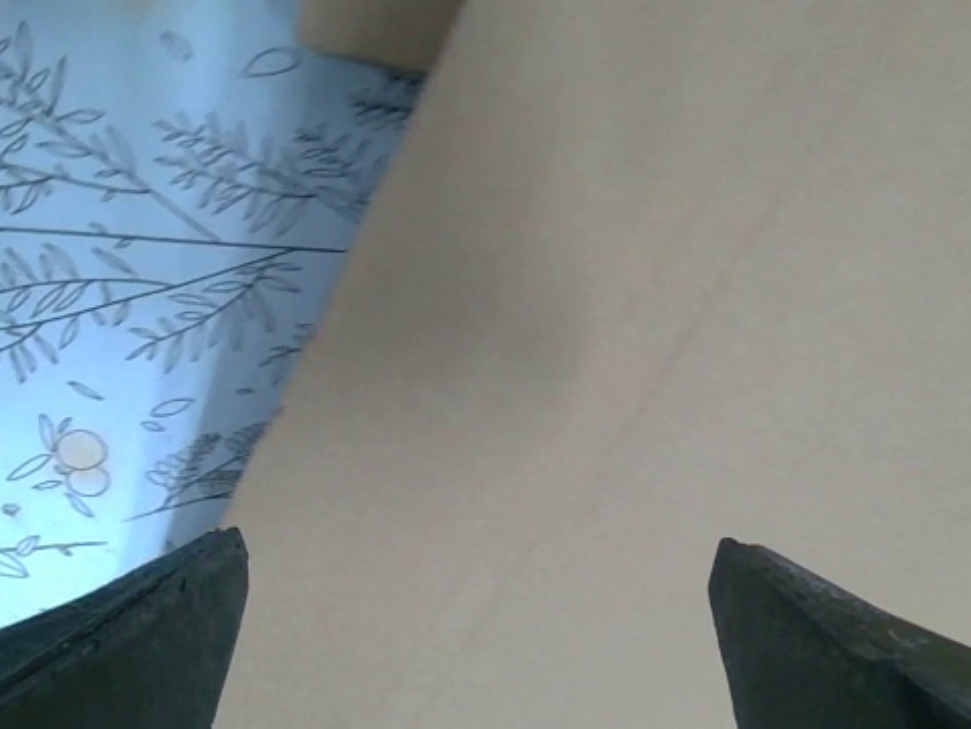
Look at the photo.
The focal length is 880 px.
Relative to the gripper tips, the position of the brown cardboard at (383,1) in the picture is higher.
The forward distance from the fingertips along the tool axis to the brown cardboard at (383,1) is 0.086 metres.
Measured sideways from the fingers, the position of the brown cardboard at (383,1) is 0.017 metres left.
